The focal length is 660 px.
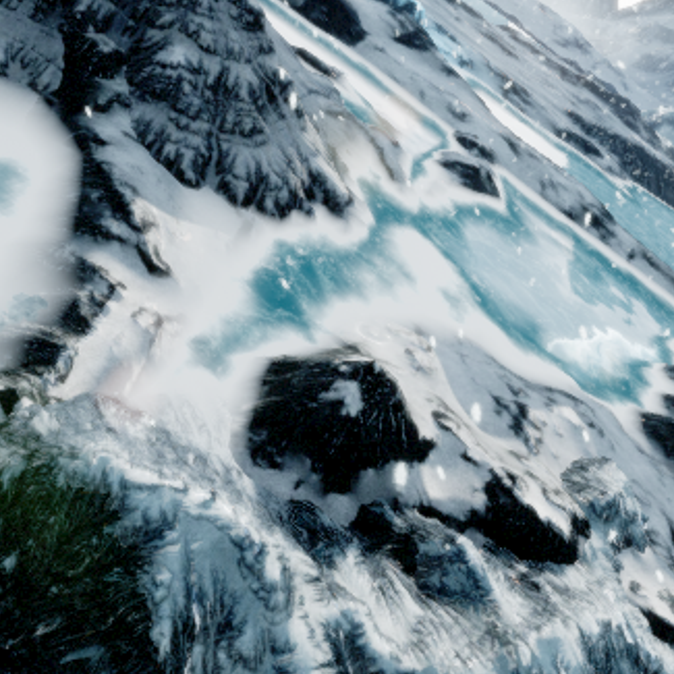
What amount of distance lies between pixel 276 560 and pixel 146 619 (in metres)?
0.58

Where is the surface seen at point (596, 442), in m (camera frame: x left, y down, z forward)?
(-2.23, 0.87, 6.23)

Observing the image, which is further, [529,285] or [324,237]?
[529,285]

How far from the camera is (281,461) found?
3.69 m

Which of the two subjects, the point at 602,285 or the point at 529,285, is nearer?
the point at 529,285

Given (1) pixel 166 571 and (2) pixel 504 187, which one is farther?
(2) pixel 504 187

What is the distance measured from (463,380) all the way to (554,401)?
1176mm

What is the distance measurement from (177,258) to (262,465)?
1.62 m

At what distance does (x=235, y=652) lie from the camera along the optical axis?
257 cm

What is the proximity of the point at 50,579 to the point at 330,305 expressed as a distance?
3.49 metres

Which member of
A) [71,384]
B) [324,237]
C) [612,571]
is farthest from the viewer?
[324,237]

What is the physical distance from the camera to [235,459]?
3.62 meters

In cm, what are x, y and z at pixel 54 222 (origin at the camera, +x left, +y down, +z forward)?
(178, -72, 399)

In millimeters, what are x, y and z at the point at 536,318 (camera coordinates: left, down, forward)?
(-2502, -299, 8765)

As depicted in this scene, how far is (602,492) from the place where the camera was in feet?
17.0

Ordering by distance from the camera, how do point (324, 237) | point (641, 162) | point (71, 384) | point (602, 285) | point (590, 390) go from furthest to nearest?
1. point (641, 162)
2. point (602, 285)
3. point (590, 390)
4. point (324, 237)
5. point (71, 384)

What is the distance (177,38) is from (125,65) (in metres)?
0.60

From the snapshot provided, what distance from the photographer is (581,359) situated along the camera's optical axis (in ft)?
28.6

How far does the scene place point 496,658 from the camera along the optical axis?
10.7ft

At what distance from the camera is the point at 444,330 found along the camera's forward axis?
6271 mm

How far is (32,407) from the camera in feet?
9.36

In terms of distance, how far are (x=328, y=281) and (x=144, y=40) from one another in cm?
266

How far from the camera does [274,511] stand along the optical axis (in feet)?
11.1
